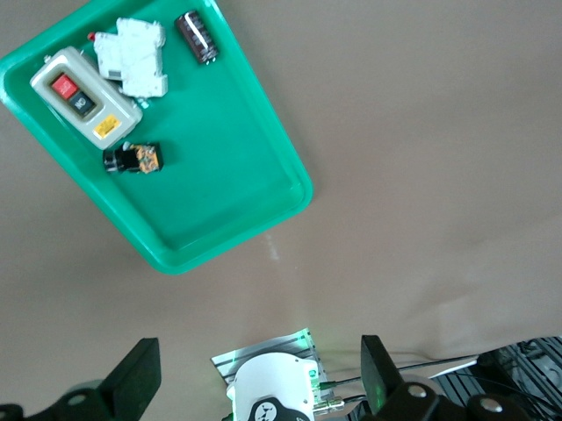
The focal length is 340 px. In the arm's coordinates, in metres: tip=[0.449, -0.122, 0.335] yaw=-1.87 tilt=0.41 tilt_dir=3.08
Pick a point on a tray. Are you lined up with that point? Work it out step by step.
Tray: pixel (233, 179)
Going straight down, the gripper lands at: (248, 144)
Gap right in the image ≈ -0.025 m
Gap up in the image ≈ -0.050 m
Image right, in the arm's axes = (cos(yaw), sin(yaw)) = (cos(-1.87), sin(-1.87)) = (-0.295, -0.956)
Image up, in the arm's axes = (-sin(yaw), cos(yaw)) = (0.956, -0.295)
Move = gap right × image right + gap up × image up = -0.025 × (-0.295, -0.956) + (-0.050) × (0.956, -0.295) = (-0.040, 0.039) m
Target = tip + move = (0.449, -0.122) + (-0.040, 0.039) = (0.409, -0.083) m
Length of the move = √((-0.040)² + 0.039²) = 0.056 m
Lined up (within 0.02 m)? 0.056 ≥ 0.02, so no
